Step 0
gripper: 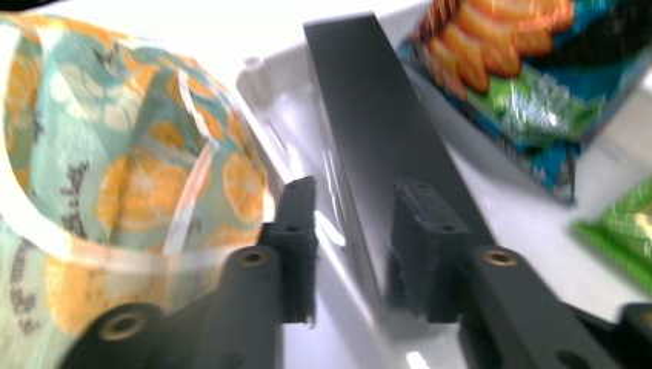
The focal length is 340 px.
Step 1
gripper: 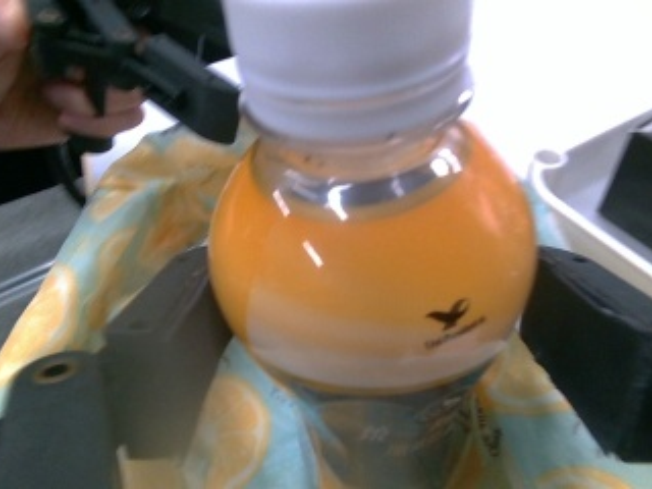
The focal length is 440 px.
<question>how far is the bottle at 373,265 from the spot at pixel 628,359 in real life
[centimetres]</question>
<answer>4.4 centimetres</answer>
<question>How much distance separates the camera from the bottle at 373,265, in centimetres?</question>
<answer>5.7 centimetres</answer>
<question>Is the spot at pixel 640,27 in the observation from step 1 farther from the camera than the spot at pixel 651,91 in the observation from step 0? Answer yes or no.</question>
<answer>Yes</answer>
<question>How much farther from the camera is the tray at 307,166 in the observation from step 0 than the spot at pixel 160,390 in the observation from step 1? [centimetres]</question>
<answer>15.5 centimetres</answer>
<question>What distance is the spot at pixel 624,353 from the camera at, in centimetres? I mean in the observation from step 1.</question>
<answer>6.6 centimetres</answer>
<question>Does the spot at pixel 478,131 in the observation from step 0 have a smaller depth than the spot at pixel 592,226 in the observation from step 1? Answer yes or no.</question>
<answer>No</answer>
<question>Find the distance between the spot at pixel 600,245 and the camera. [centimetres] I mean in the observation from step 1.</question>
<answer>17.6 centimetres</answer>
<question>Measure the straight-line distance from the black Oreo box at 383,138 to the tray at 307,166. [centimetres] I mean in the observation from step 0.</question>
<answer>7.4 centimetres</answer>
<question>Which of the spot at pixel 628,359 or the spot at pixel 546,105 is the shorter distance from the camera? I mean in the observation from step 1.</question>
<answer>The spot at pixel 628,359</answer>
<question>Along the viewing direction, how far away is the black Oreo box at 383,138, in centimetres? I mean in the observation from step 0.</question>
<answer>15.6 centimetres</answer>
